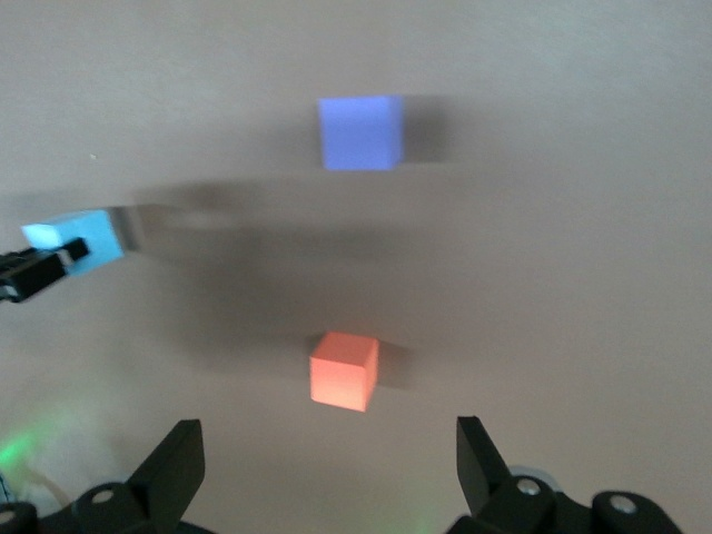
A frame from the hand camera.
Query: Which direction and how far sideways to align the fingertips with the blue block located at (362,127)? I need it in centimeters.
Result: 1.6 centimeters to the right
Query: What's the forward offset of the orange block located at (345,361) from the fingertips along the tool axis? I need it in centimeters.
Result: 29.9 centimeters
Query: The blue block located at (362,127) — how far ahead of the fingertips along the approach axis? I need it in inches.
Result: 8.5 inches
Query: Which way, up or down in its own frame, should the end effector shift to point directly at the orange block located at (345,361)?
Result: down
